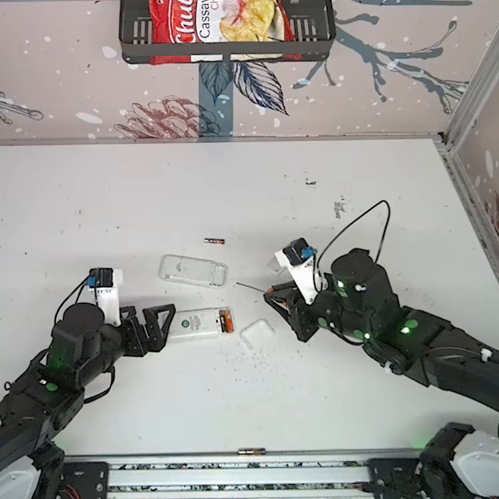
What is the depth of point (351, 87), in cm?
117.7
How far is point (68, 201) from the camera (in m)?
1.12
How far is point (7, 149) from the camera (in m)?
1.25
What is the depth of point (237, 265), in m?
1.00
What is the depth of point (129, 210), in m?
1.11
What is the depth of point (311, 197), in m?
1.12
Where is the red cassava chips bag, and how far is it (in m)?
(190, 4), 0.883 m
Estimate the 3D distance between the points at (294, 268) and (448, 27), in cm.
68.9
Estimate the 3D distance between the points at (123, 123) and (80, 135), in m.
0.12
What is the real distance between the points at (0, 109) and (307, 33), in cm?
75.8
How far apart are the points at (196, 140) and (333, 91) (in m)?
0.36
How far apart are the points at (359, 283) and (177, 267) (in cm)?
43.6
